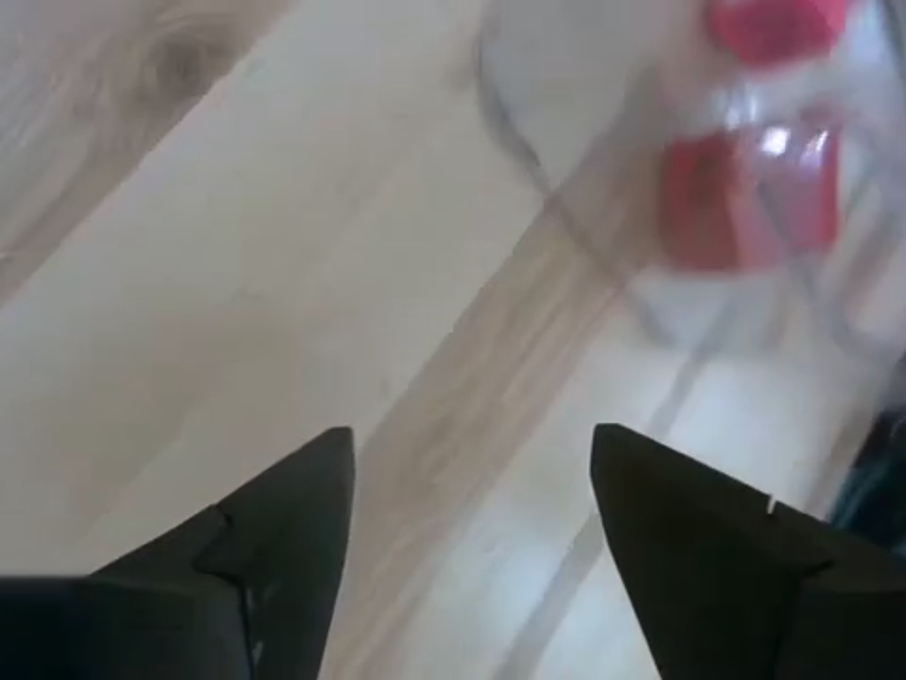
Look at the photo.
Operator: The red plug block at x=776, y=31 - right of the hand or not?
A: No B: Yes
Robot: B
Operator: Estimate the camera's range to the red plug block at x=776, y=31.
A: 106 mm B: 215 mm
Robot: B
Operator: In image space from the wrist cam, does the gripper go up or down toward the red plug block at x=776, y=31?
A: up B: down
Robot: A
